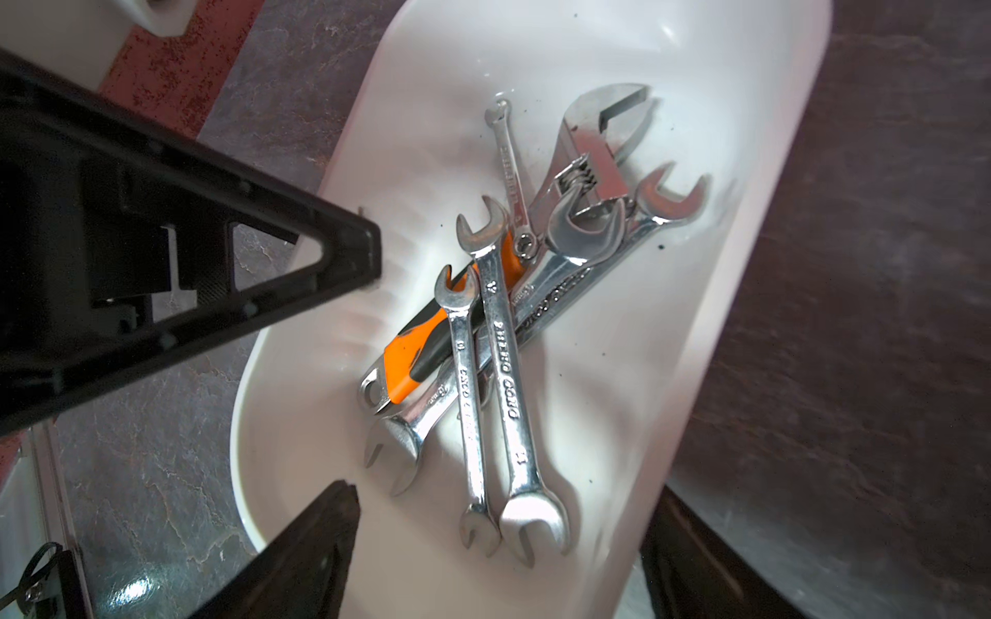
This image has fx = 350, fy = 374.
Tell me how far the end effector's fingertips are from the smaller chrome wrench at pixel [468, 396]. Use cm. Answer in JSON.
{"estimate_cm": 6.6}
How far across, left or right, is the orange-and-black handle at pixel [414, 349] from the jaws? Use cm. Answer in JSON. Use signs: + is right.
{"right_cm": -3.9}
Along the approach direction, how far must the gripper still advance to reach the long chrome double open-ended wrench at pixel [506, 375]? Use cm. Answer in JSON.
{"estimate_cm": 6.2}
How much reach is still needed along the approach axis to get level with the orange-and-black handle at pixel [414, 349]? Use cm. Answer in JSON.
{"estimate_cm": 8.6}
